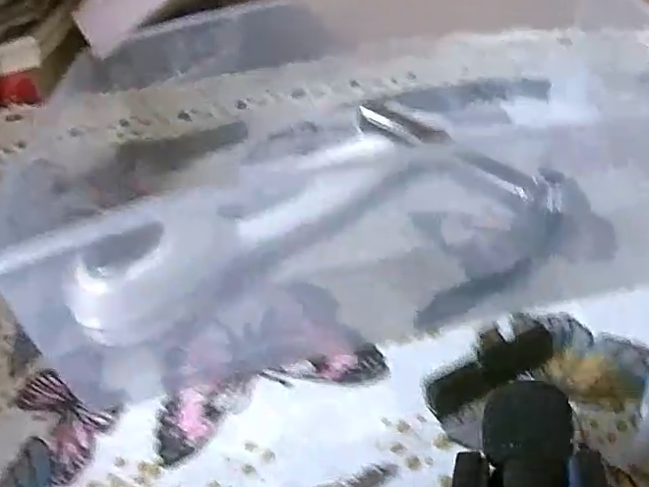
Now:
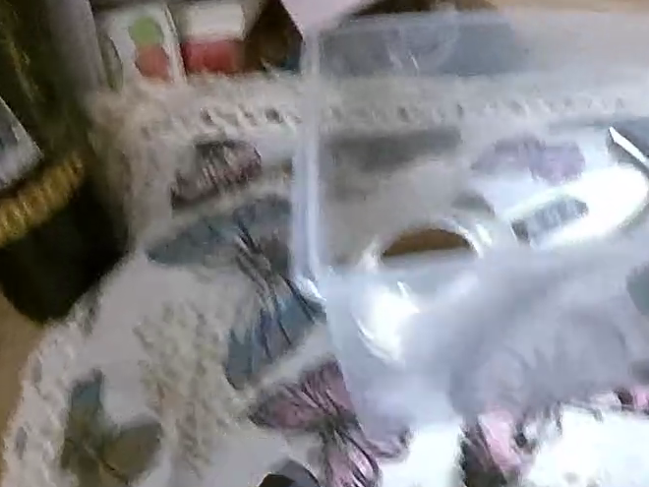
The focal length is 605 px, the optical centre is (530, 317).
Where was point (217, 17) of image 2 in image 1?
[17, 52]
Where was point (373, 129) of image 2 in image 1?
[157, 135]
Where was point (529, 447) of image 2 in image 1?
[216, 417]
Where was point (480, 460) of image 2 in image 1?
[172, 431]
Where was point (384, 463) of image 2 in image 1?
[99, 436]
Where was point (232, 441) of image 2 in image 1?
[2, 423]
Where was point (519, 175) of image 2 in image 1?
[284, 158]
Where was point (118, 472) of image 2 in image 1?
out of view
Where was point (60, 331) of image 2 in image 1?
out of view
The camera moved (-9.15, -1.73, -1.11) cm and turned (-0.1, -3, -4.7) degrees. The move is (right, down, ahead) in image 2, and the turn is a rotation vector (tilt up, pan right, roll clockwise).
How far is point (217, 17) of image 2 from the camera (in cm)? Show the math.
In image 1: (17, 52)
Lens distortion: too large to triangulate
Depth by eye: about 21.7 cm
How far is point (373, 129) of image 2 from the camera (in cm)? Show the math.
In image 1: (157, 135)
Lens distortion: too large to triangulate
Depth by eye: about 27.5 cm
